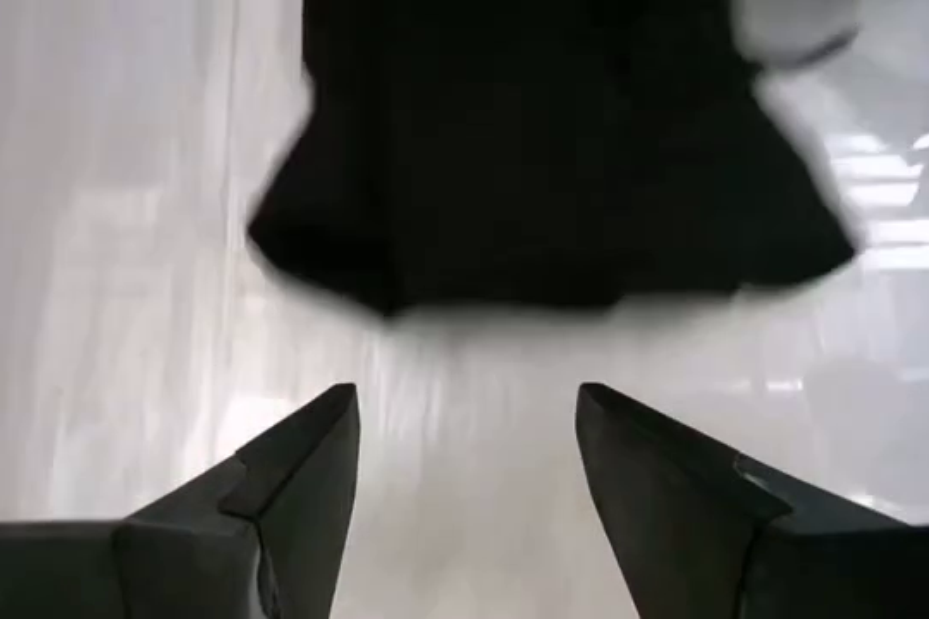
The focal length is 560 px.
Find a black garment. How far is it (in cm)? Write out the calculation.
Pixel: (542, 160)
Edges: (288, 157), (797, 157)
Size in the image = 797 - 288 = 509 px
Physical size ≈ 21.8 cm
Depth = focal length × physical size / size in the image = 560 × 21.8 / 509 = 24.0 cm
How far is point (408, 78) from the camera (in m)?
0.236
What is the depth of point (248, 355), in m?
0.210
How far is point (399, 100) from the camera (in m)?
0.234
